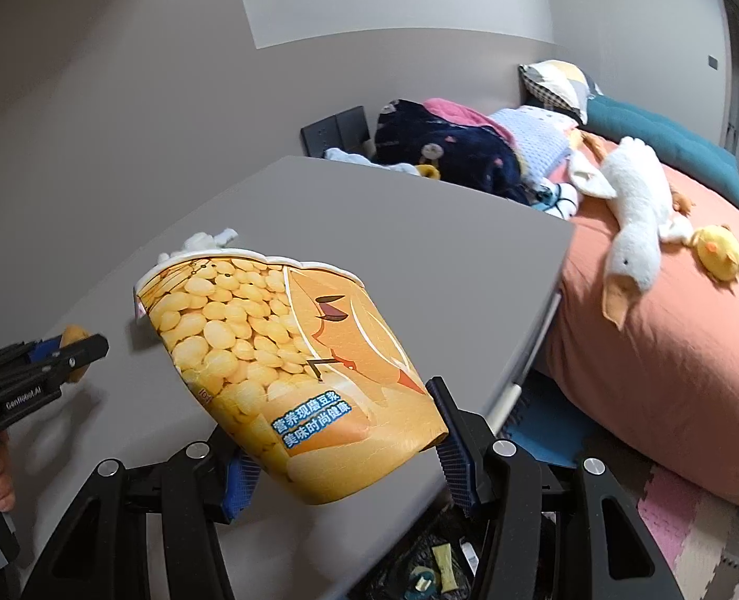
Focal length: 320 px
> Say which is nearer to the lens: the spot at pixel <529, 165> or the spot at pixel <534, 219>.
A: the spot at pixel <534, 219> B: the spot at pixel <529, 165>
A
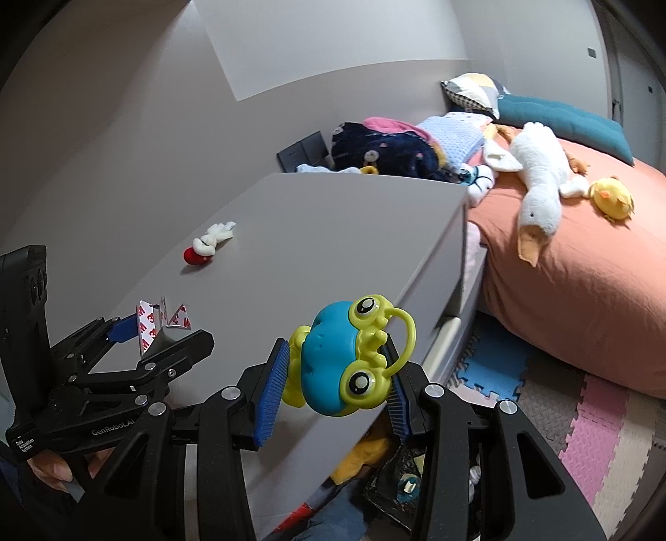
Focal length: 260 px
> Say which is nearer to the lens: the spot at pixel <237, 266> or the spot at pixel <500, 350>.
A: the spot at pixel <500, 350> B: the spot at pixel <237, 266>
B
